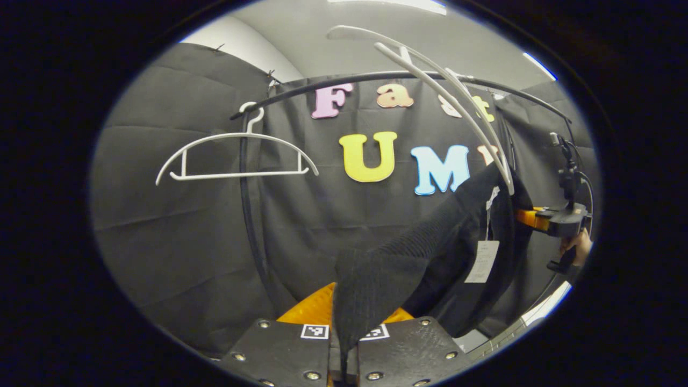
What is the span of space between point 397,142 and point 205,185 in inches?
42.35

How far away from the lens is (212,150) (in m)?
0.675

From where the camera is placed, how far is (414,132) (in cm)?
89.4

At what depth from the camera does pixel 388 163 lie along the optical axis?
0.914 m

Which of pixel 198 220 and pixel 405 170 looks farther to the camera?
pixel 405 170

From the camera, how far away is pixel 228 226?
0.775 metres

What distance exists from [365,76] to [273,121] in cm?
98.3

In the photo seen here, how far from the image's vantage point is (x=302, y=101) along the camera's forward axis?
102.1 cm

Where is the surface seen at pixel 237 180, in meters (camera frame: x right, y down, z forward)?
(-0.620, -0.105, 0.871)

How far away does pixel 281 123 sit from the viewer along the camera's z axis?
3.416 ft

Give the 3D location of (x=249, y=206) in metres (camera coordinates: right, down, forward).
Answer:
(-0.236, 0.030, 0.387)

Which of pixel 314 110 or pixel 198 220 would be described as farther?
pixel 314 110

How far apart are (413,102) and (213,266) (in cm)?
158.8

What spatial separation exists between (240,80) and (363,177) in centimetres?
116.5

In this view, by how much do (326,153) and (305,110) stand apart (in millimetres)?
414

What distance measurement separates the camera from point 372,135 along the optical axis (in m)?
0.951

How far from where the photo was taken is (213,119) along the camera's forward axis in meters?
0.642

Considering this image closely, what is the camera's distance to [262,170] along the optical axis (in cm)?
102.1

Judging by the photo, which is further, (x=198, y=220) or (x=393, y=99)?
(x=393, y=99)

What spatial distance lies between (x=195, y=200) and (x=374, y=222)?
3.025 ft

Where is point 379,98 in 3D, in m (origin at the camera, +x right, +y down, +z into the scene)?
(0.241, -0.744, 0.967)
